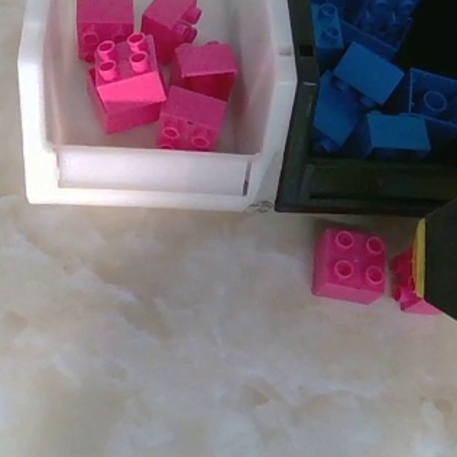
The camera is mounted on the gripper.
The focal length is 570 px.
- Would a 3 inches slot accommodate the magenta brick seen at (350, 259) widthwise? Yes or no?
- Yes
